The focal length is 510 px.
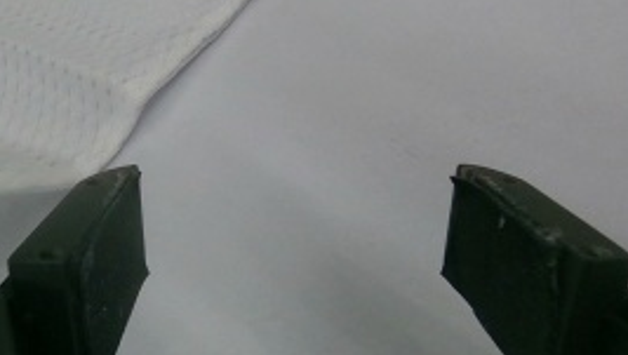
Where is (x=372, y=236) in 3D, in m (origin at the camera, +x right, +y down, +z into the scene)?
(0.016, 0.017, 0.149)

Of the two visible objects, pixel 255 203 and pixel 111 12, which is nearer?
pixel 255 203

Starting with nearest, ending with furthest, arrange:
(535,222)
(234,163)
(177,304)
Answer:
(535,222), (177,304), (234,163)

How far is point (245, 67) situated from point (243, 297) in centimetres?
8.5

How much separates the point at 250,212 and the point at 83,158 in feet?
0.204

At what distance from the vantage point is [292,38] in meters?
0.190

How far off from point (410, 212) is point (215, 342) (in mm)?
66

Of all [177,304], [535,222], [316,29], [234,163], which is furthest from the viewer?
[316,29]

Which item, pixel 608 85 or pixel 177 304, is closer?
pixel 177 304

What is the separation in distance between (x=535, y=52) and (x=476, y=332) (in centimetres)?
9.9

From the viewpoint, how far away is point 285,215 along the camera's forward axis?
0.154m

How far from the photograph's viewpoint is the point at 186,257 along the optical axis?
0.149m

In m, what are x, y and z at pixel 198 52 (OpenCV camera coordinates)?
(-0.043, -0.046, 0.188)

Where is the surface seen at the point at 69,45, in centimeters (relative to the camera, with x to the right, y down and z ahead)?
(-9.6, -5.2, 19.2)

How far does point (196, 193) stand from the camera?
160mm

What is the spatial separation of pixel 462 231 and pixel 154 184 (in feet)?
0.335

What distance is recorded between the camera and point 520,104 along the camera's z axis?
16.9 centimetres

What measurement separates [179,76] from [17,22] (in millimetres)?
82

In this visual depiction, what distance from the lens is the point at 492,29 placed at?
0.609 feet

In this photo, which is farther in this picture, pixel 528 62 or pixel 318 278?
pixel 528 62

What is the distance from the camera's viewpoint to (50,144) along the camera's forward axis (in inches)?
6.73

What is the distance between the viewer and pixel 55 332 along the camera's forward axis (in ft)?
0.214

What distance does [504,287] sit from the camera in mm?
86
